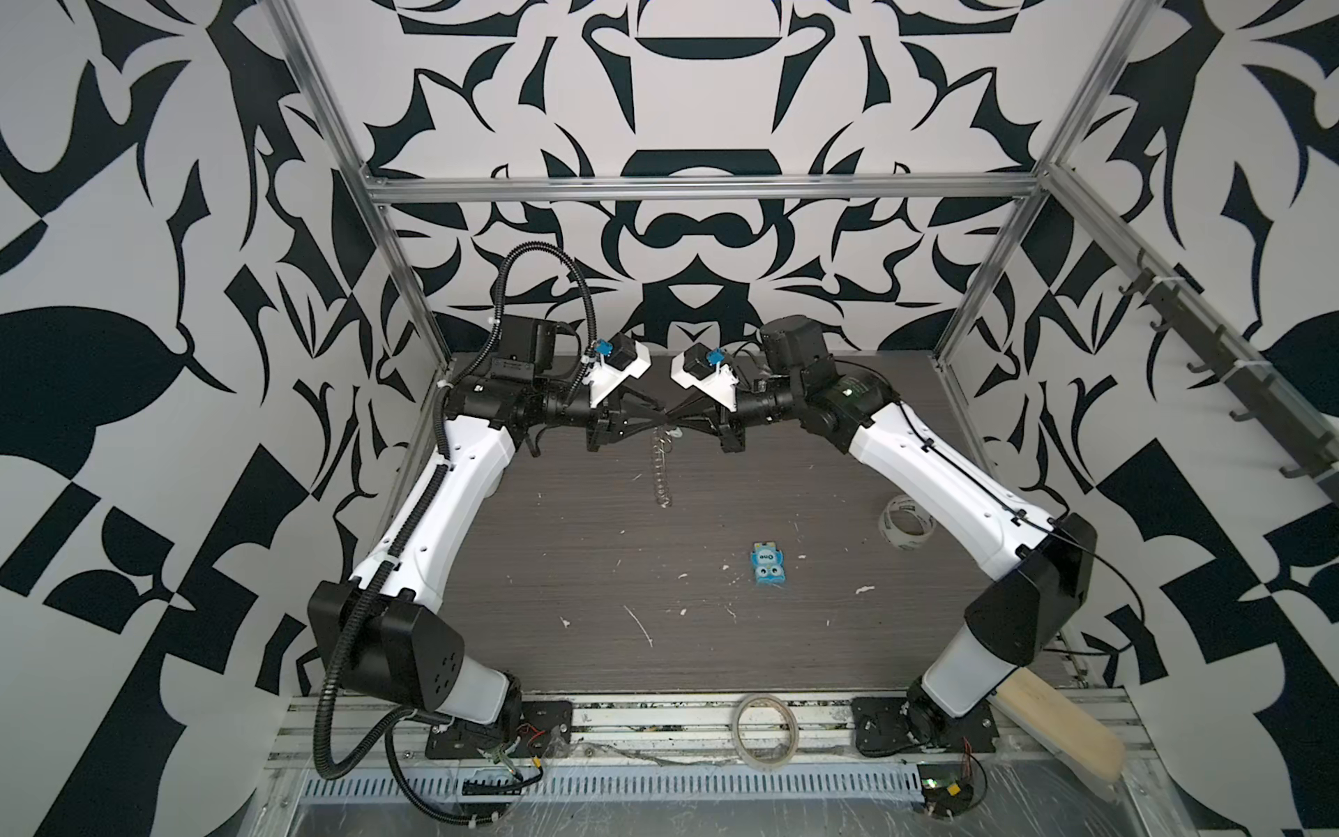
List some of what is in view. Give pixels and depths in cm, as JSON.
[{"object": "green circuit board", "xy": [947, 791], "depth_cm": 71.7}, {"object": "clear tape roll", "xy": [793, 715], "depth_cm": 76.2}, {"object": "blue owl eraser", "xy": [769, 563], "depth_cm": 89.9}, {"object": "beige foam pad", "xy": [1100, 751], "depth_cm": 71.3}, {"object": "white slotted cable duct", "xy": [564, 782], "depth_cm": 71.6}]
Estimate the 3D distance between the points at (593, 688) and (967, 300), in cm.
105.7
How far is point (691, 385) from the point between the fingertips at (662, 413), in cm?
9.3
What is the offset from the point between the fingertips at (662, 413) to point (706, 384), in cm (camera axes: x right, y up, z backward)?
5.2, 3.4, 8.2
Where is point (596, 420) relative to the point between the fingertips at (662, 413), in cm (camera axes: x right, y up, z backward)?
-7.5, -0.7, 8.6
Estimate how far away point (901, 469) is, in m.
0.522
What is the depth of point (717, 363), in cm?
60.7
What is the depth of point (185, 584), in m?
0.604
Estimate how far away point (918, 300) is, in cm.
117.0
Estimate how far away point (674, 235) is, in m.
1.041
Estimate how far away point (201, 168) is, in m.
0.627
